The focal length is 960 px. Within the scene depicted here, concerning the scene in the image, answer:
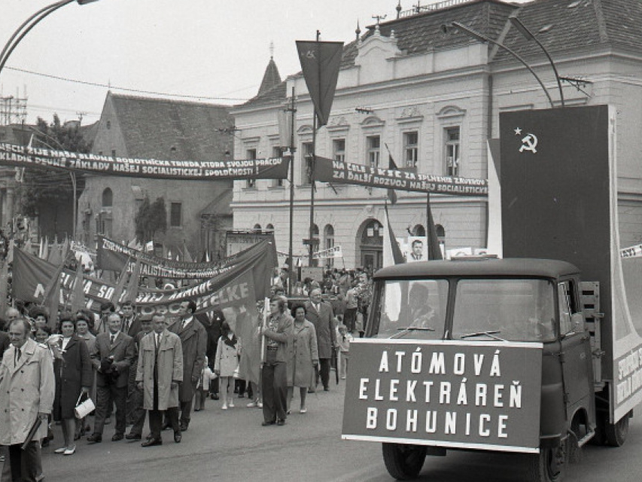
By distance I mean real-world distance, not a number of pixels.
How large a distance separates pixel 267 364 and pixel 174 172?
7.18 metres

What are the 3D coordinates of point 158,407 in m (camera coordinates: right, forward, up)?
(-2.08, 12.33, -2.12)

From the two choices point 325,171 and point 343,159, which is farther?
point 343,159

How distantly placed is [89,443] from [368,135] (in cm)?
3393

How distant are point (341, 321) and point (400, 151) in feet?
73.2

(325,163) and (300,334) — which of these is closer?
(300,334)

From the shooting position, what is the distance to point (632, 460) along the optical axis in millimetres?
10857

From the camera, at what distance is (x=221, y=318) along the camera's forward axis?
1653cm

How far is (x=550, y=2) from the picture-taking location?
4143cm

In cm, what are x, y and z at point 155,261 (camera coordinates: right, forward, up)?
(-316, 1841, -40)

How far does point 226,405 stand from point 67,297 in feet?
10.0

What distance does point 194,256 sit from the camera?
63658 mm

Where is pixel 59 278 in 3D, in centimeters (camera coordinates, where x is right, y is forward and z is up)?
(-398, 1469, -57)

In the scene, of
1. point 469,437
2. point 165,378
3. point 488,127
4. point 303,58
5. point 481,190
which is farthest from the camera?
point 488,127

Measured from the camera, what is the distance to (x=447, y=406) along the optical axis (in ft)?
29.8

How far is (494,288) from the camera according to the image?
9.35 meters

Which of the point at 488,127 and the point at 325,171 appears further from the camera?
the point at 488,127

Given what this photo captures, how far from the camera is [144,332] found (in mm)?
12901

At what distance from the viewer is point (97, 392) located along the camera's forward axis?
13.0 meters

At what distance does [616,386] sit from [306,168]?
39.1m

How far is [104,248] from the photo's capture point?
21.8 m

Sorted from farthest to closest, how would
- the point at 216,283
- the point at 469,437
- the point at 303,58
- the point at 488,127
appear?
the point at 488,127
the point at 303,58
the point at 216,283
the point at 469,437

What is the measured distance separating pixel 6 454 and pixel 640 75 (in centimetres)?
3209
